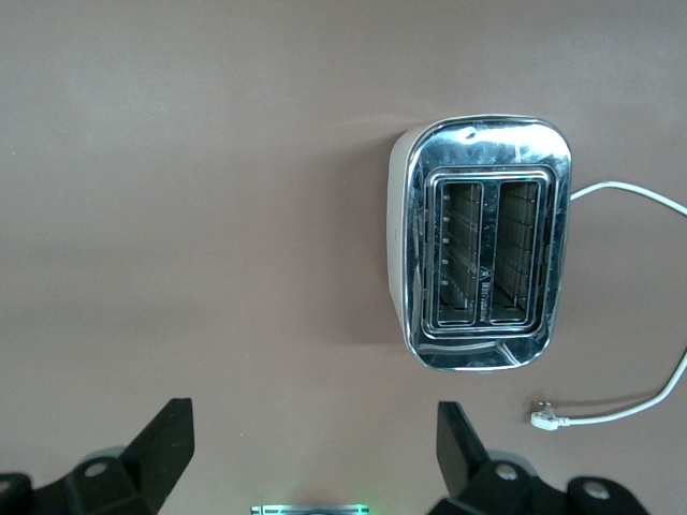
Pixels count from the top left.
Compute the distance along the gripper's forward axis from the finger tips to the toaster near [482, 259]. About 9.2 inches
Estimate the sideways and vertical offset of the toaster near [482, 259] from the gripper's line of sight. 5.6 inches to the right, 1.3 inches up
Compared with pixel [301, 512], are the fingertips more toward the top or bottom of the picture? Top
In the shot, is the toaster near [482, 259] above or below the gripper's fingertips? Above
